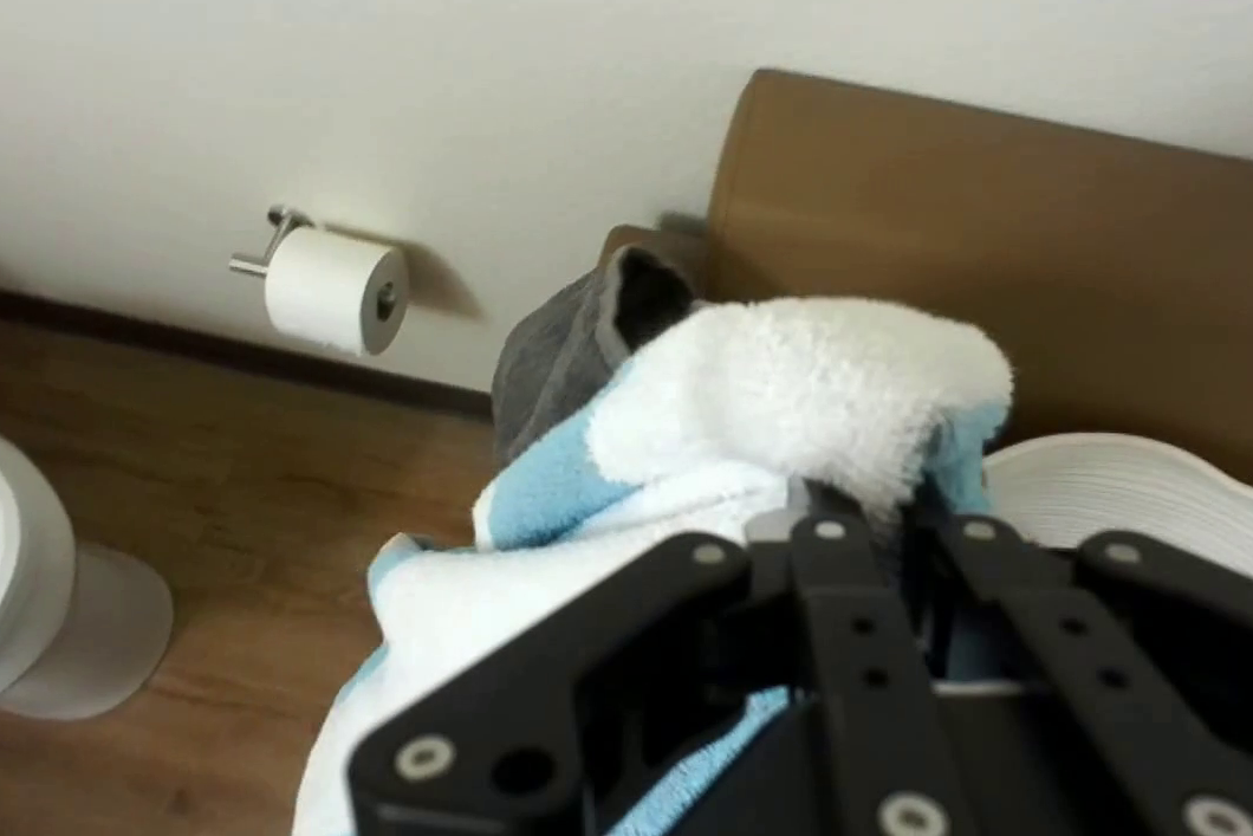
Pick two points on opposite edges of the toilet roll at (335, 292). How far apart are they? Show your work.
True size: about 11.6 cm
Edges: (322, 344), (349, 238)
Size in the image = sqrt((349 - 322)^2 + (344 - 238)^2) = 109 px
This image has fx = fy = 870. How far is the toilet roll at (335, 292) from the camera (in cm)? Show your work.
Distance = focal length * true size / size in the image = 870 * 11.6 / 109 = 92.6 cm
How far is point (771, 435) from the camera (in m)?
0.154
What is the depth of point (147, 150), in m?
0.916
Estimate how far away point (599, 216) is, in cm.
83.6
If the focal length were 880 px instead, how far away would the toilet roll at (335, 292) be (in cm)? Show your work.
Distance = focal length * true size / size in the image = 880 * 11.6 / 109 = 93.7 cm
